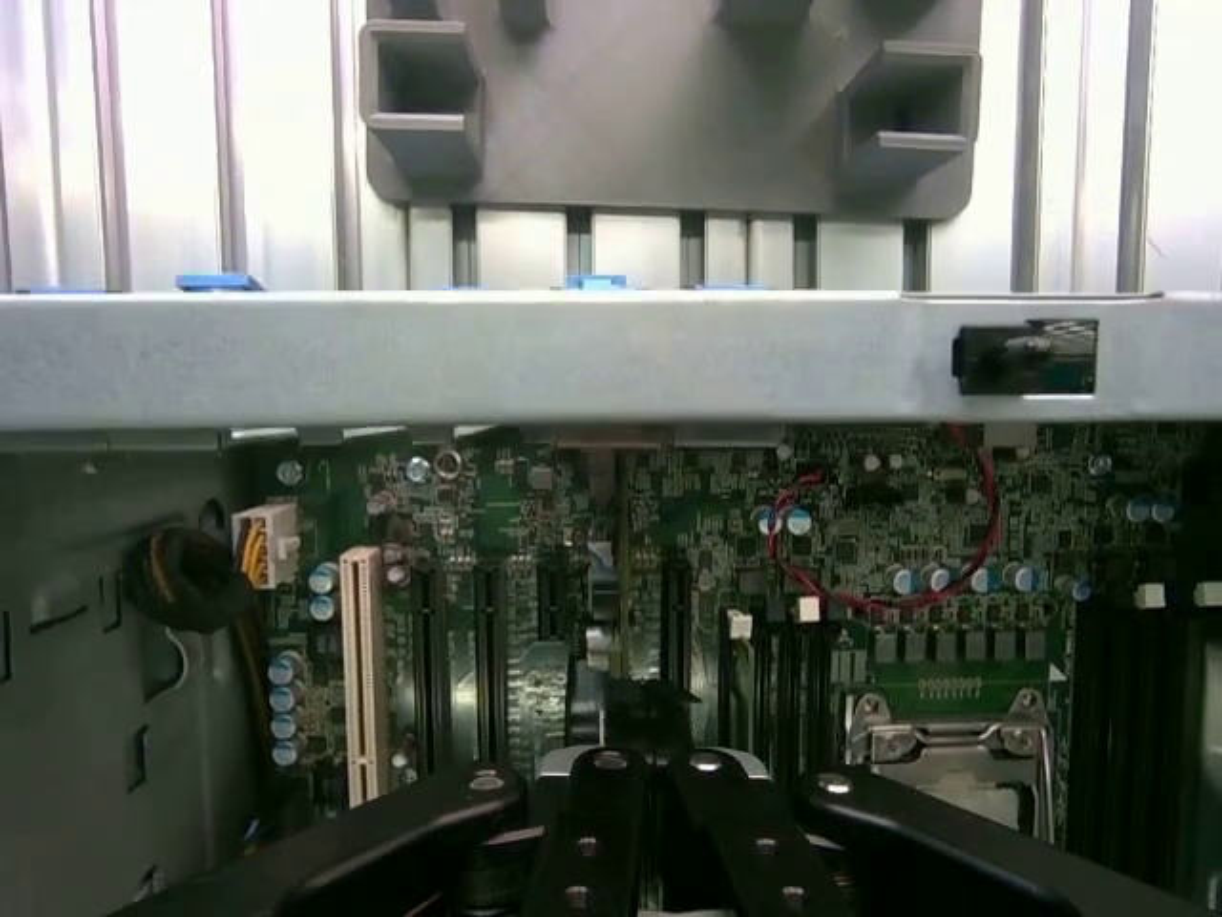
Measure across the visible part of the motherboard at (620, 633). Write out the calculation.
Real size ≈ 27.3 cm
Edge pixels: (271, 636), (1073, 631)
Size in pixels = √((1073 - 271)² + (636 - 631)²) = 802 px
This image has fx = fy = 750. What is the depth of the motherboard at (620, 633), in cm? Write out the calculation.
Depth = focal length × real size / size in pixels = 750 × 27.3 / 802 = 25.5 cm
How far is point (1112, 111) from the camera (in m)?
0.266
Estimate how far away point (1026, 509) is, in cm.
25.4
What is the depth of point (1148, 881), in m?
0.264
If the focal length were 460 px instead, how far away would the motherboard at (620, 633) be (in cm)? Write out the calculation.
Depth = focal length × real size / size in pixels = 460 × 27.3 / 802 = 15.7 cm
